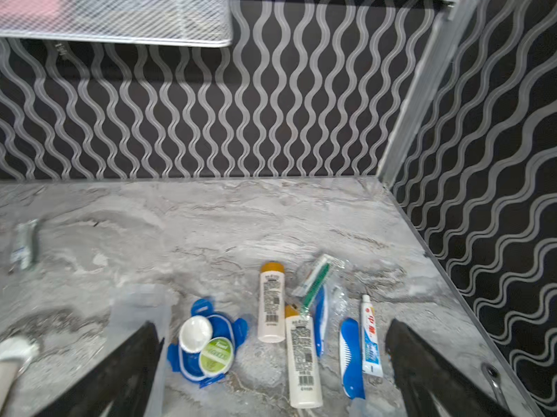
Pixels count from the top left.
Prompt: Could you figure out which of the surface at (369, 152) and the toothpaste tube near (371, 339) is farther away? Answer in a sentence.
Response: Of the surface at (369, 152) and the toothpaste tube near (371, 339), the more remote from the camera is the surface at (369, 152).

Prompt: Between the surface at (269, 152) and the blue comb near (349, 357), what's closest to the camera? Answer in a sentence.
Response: From the camera's viewpoint, the closer of the surface at (269, 152) and the blue comb near (349, 357) is the blue comb near (349, 357).

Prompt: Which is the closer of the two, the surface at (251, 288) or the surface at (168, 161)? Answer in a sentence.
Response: Of the surface at (168, 161) and the surface at (251, 288), the one nearer the lens is the surface at (251, 288).

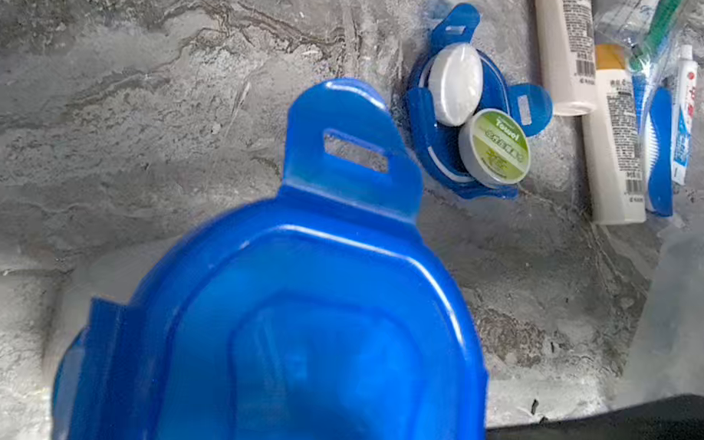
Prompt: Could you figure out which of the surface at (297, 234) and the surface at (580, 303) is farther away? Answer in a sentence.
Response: Of the surface at (297, 234) and the surface at (580, 303), the more remote from the camera is the surface at (580, 303).

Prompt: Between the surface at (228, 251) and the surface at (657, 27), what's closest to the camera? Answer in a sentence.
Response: From the camera's viewpoint, the closer of the surface at (228, 251) and the surface at (657, 27) is the surface at (228, 251).

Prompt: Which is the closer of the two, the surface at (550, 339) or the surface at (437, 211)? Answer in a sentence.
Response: Of the surface at (437, 211) and the surface at (550, 339), the one nearer the lens is the surface at (437, 211).

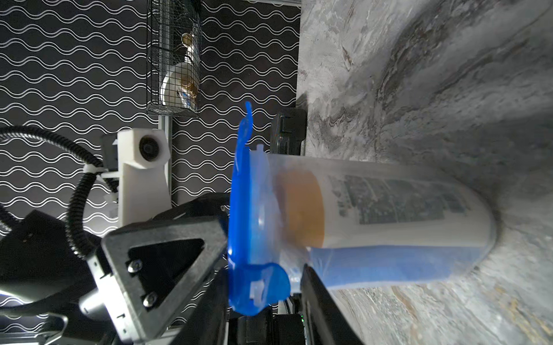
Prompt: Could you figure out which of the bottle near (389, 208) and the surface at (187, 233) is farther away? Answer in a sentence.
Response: Of the bottle near (389, 208) and the surface at (187, 233), the more remote from the camera is the surface at (187, 233).

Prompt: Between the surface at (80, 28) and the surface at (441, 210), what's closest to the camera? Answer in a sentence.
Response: From the camera's viewpoint, the closer of the surface at (80, 28) and the surface at (441, 210) is the surface at (441, 210).

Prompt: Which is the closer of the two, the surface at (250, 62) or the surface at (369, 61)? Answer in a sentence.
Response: Of the surface at (369, 61) and the surface at (250, 62), the one nearer the lens is the surface at (369, 61).

